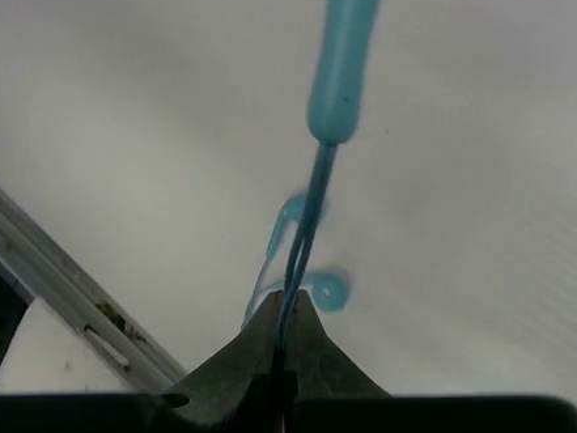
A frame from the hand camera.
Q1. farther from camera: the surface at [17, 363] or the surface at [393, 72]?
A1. The surface at [17, 363]

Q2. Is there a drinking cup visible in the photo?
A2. No, there is no drinking cup visible in the photo.

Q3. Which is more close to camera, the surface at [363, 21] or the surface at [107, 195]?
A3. The surface at [363, 21]

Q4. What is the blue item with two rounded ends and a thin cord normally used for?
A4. Listening to audio

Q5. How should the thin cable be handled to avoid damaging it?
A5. It should be held gently, without pulling sharply or bending it tightly.

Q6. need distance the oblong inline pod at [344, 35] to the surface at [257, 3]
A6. Around 5.2 cm

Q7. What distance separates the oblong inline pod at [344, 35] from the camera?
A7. Around 23.7 cm

